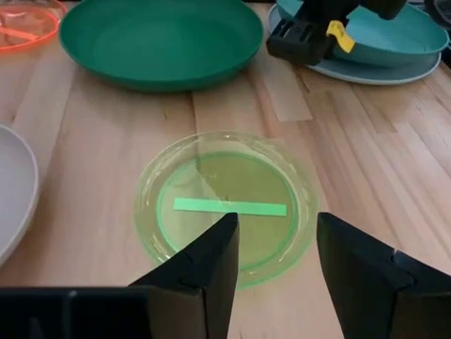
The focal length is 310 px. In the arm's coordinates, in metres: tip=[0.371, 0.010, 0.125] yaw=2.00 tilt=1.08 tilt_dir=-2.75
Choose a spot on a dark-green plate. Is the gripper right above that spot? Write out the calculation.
Dark-green plate: pixel (158, 45)
Where the gripper would land: (253, 326)
Error right in the image: about -0.131 m
Error up in the image: about 0.335 m
Image right, in the arm's axes = (cos(yaw), sin(yaw)) = (cos(2.00), sin(2.00)) = (-0.416, 0.909)
Image up, in the arm's axes = (-sin(yaw), cos(yaw)) = (-0.909, -0.416)
Move = error right * image right + error up * image up = -0.131 * (-0.416, 0.909) + 0.335 * (-0.909, -0.416) = (-0.250, -0.258) m
Target = tip + move = (0.371, 0.010) + (-0.250, -0.258) = (0.121, -0.248) m
Length of the move = sqrt((-0.250)^2 + (-0.258)^2) = 0.359 m
Lined up (within 0.02 m)? 0.359 >= 0.02, so no
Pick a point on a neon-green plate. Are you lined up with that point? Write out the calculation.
Neon-green plate: pixel (223, 172)
Where the gripper would land: (253, 326)
Error right in the image: about -0.030 m
Error up in the image: about 0.131 m
Image right, in the arm's axes = (cos(yaw), sin(yaw)) = (cos(2.00), sin(2.00)) = (-0.416, 0.909)
Image up, in the arm's axes = (-sin(yaw), cos(yaw)) = (-0.909, -0.416)
Move = error right * image right + error up * image up = -0.030 * (-0.416, 0.909) + 0.131 * (-0.909, -0.416) = (-0.107, -0.082) m
Target = tip + move = (0.371, 0.010) + (-0.107, -0.082) = (0.264, -0.072) m
Length of the move = sqrt((-0.107)^2 + (-0.082)^2) = 0.135 m
Lined up (within 0.02 m)? 0.135 >= 0.02, so no
